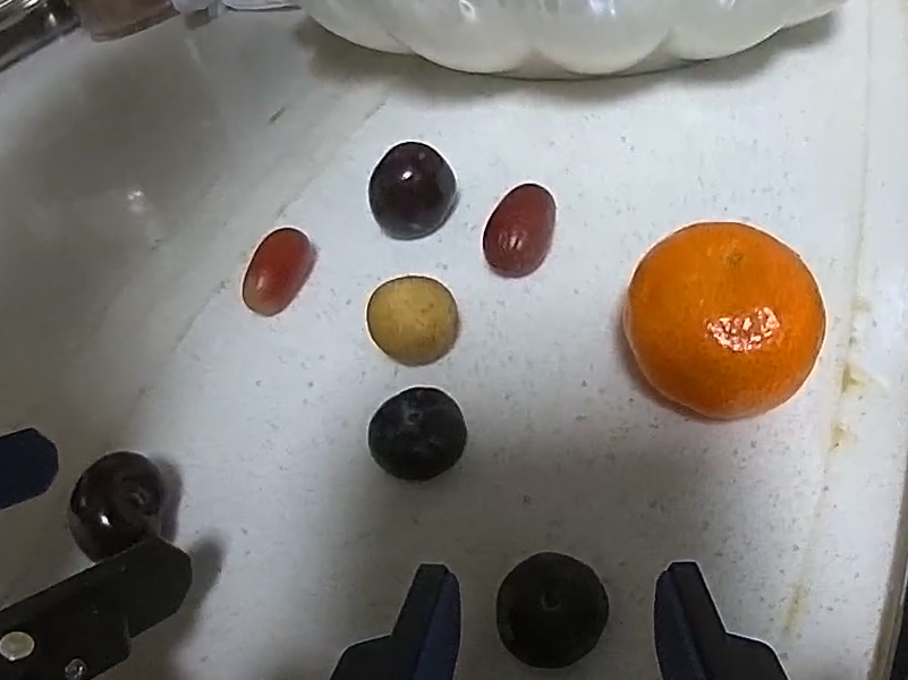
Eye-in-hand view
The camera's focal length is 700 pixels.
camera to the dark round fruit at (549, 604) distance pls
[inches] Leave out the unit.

5.0

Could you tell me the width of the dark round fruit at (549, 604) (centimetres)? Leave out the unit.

2.1

